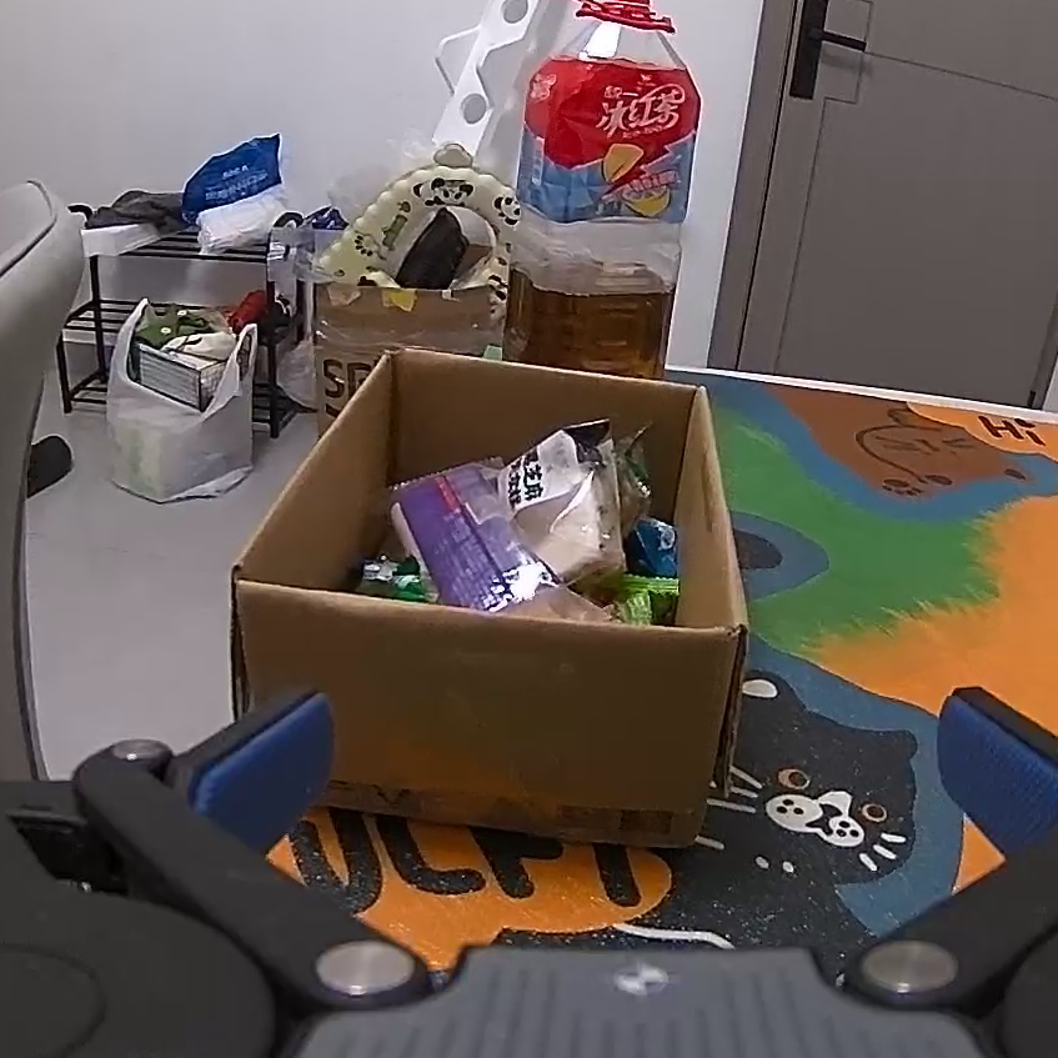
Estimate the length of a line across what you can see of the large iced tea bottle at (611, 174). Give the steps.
Real size ≈ 11.0 cm
Endpoints: (519, 162), (688, 184)
Size in the image = √((688 − 519)² + (184 − 162)²) = 170 px
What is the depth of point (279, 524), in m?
0.29
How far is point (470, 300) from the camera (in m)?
1.79
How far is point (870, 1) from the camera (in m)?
1.80
